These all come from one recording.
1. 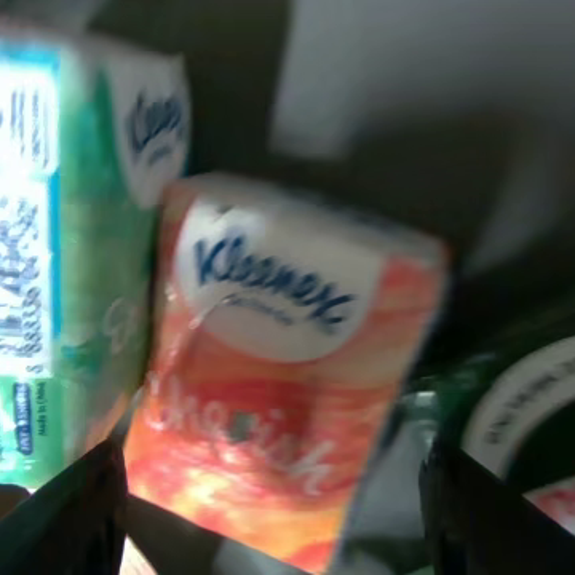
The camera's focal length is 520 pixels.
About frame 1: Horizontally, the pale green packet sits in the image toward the left.
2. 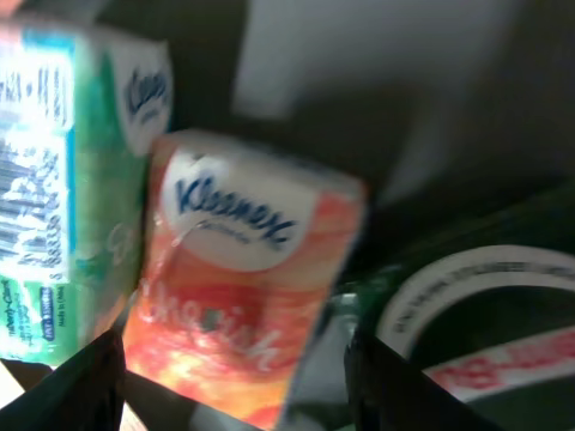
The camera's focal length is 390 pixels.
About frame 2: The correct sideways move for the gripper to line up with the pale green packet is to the left.
